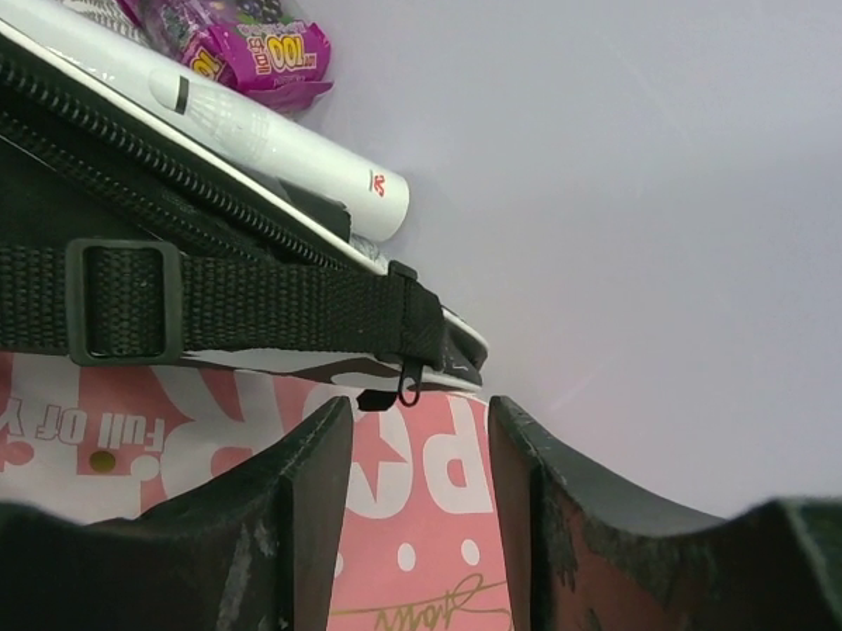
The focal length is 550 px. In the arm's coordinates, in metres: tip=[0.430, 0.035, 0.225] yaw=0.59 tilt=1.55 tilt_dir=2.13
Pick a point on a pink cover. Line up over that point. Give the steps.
Pink cover: at (89, 444)
Where the gripper would land: (131, 554)
Gap right in the image ≈ -0.033 m
Gap up in the image ≈ 0.044 m
Image right, in the arm's axes = (cos(yaw), sin(yaw)) = (cos(0.59), sin(0.59)) = (0.831, 0.556)
Image up, in the arm's axes = (-sin(yaw), cos(yaw)) = (-0.556, 0.831)
Move = gap right · image right + gap up · image up = -0.033 · (0.831, 0.556) + 0.044 · (-0.556, 0.831) = (-0.052, 0.018) m
Goal = tip + move = (0.430, 0.035) + (-0.052, 0.018) = (0.378, 0.053) m
Length of the move = √((-0.052)² + 0.018²) = 0.055 m
Lined up before the move (within 0.02 m)? 0.055 ≥ 0.02, so no
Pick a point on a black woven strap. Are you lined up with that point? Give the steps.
Black woven strap: at (104, 304)
Where the gripper would land: (131, 554)
Gap right in the image ≈ -0.078 m
Gap up in the image ≈ -0.007 m, ignoring height (the point only appears above the landing spot because of the viewpoint)
Image right, in the arm's axes = (cos(yaw), sin(yaw)) = (cos(0.59), sin(0.59)) = (0.831, 0.556)
Image up, in the arm's axes = (-sin(yaw), cos(yaw)) = (-0.556, 0.831)
Move = gap right · image right + gap up · image up = -0.078 · (0.831, 0.556) + (-0.007) · (-0.556, 0.831) = (-0.061, -0.049) m
Goal = tip + move = (0.430, 0.035) + (-0.061, -0.049) = (0.369, -0.014) m
Length of the move = √((-0.061)² + (-0.049)²) = 0.078 m
Lined up (within 0.02 m)? 0.078 ≥ 0.02, so no
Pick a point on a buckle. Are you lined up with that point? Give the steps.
Buckle: at (76, 249)
Where the gripper would land: (131, 554)
Gap right in the image ≈ -0.086 m
Gap up in the image ≈ -0.001 m
Image right, in the arm's axes = (cos(yaw), sin(yaw)) = (cos(0.59), sin(0.59)) = (0.831, 0.556)
Image up, in the arm's axes = (-sin(yaw), cos(yaw)) = (-0.556, 0.831)
Move = gap right · image right + gap up · image up = -0.086 · (0.831, 0.556) + (-0.001) · (-0.556, 0.831) = (-0.071, -0.049) m
Goal = tip + move = (0.430, 0.035) + (-0.071, -0.049) = (0.359, -0.014) m
Length of the move = √((-0.071)² + (-0.049)²) = 0.086 m
Lined up (within 0.02 m)? 0.086 ≥ 0.02, so no
